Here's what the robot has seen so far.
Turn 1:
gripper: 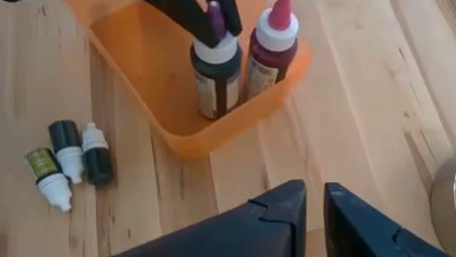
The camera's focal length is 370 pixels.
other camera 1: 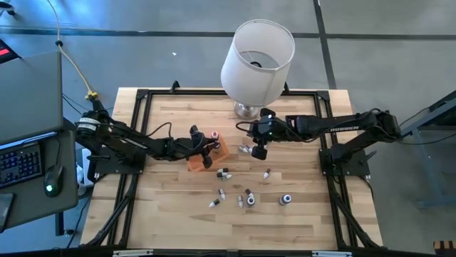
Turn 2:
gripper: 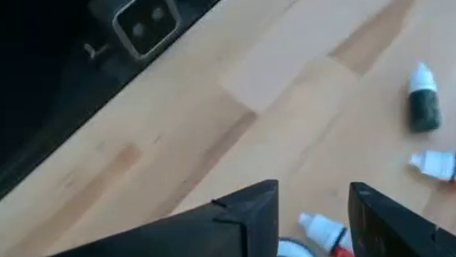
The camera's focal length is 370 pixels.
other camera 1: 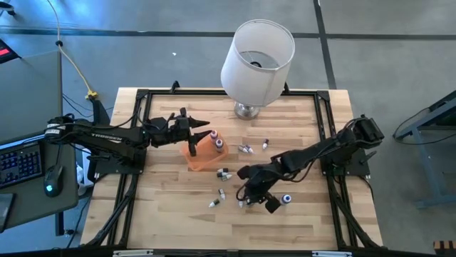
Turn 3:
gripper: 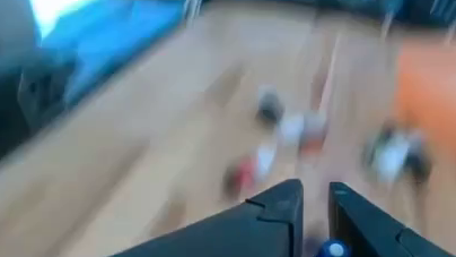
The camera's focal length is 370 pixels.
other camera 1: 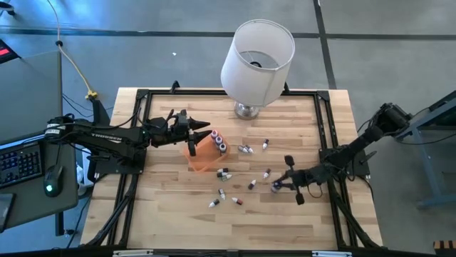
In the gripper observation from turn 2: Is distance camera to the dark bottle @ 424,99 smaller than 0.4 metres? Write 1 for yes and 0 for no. 1
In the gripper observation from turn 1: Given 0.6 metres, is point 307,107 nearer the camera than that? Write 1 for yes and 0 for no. 1
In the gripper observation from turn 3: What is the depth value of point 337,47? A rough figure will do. about 0.53 metres
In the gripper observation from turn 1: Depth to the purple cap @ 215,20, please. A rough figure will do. about 0.22 metres
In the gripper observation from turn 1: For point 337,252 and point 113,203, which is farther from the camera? point 113,203
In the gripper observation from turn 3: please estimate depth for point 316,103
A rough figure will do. about 0.39 metres
